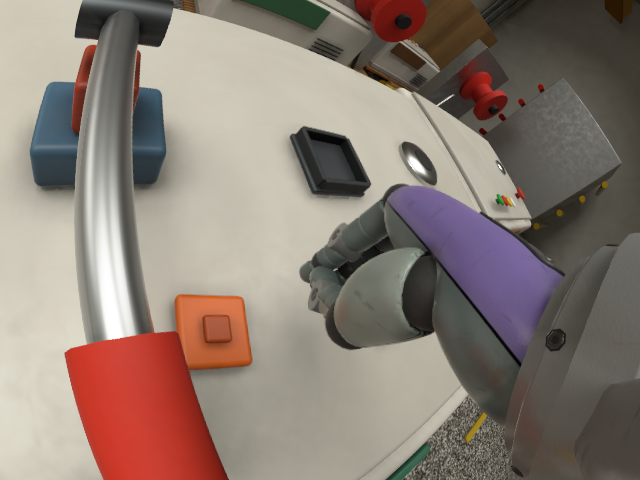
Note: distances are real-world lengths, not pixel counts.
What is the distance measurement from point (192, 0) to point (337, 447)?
8.453ft

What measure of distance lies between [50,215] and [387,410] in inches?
14.90

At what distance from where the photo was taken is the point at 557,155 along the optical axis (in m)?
2.91

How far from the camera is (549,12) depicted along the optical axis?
3600 mm

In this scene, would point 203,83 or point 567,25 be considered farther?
point 567,25

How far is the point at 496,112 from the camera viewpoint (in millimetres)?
2815

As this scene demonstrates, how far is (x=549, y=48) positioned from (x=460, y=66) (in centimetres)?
353.1

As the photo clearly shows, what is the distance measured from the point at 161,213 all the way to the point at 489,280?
265mm

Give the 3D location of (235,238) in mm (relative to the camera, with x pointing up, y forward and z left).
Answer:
(1, 291, 81)

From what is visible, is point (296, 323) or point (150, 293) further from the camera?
point (296, 323)

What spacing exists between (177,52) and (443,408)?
0.66m

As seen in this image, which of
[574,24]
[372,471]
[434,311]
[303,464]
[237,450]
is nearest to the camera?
[434,311]

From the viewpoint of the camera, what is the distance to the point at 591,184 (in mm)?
2715

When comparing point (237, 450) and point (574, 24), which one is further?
point (574, 24)

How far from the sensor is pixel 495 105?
9.012 feet

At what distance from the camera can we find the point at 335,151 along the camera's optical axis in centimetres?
45.3

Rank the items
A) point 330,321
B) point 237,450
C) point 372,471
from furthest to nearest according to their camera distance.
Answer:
point 372,471
point 237,450
point 330,321

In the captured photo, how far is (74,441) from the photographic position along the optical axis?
0.426 feet

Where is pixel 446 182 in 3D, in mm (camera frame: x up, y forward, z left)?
(146, 733, -320)

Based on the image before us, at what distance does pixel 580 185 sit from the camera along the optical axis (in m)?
2.73

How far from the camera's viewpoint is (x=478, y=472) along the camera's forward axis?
1.41 meters

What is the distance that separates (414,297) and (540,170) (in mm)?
4153

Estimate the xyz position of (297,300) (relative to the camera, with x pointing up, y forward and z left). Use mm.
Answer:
(-60, 302, 22)
